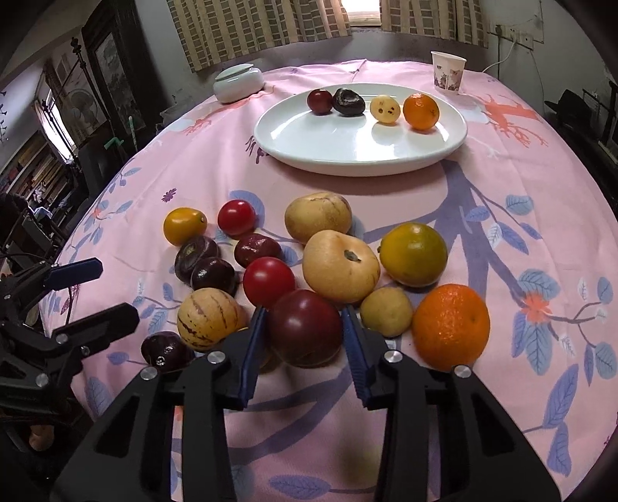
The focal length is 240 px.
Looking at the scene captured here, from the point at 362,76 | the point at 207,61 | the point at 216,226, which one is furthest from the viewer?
the point at 207,61

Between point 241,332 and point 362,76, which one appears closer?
point 241,332

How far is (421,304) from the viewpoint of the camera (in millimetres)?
108

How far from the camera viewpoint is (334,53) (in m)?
0.847

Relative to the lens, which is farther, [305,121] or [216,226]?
[305,121]

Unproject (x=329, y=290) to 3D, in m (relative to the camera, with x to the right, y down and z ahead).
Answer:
(0.012, 0.020, 0.123)

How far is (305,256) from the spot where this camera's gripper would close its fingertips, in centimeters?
3.5

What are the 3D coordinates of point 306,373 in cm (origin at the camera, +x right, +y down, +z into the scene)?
(0.0, 6.8, 12.1)

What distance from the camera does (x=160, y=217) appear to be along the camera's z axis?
24.7 cm

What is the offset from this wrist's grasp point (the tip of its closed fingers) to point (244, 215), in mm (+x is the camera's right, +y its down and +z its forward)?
(-50, -66, 56)

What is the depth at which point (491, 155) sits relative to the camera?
19.5 cm

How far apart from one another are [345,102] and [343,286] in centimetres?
26.8

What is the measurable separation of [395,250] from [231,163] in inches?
9.34

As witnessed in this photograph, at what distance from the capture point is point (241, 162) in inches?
10.83

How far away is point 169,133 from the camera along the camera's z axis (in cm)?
46.1

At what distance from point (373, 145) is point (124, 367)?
0.320 metres

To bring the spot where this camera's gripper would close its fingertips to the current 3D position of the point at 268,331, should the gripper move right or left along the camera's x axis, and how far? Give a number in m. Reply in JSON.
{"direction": "left", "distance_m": 0.020}

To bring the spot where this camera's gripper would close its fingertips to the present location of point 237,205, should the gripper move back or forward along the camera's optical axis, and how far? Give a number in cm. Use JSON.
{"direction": "forward", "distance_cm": 5.6}

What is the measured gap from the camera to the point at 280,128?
284mm

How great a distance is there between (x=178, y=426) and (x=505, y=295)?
0.221 metres

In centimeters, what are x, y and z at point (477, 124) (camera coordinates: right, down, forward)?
(24.4, -18.2, 23.5)

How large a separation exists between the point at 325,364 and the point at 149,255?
0.674 feet

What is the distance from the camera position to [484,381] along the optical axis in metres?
0.090

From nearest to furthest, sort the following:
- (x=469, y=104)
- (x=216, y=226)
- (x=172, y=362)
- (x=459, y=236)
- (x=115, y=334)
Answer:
(x=115, y=334) → (x=172, y=362) → (x=459, y=236) → (x=216, y=226) → (x=469, y=104)

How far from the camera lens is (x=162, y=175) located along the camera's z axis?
1.050 ft

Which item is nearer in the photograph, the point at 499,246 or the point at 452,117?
the point at 499,246

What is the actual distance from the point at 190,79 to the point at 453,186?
166.7 centimetres
